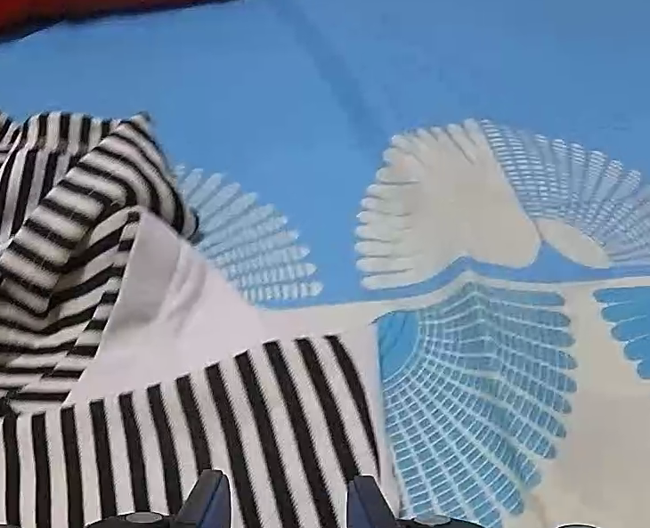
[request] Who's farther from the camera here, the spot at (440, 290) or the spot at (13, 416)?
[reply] The spot at (440, 290).
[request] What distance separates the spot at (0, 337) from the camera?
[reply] Approximately 0.339 metres.
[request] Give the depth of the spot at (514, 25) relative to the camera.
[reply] Approximately 0.616 metres.
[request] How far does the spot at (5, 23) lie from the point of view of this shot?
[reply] Approximately 0.642 metres.
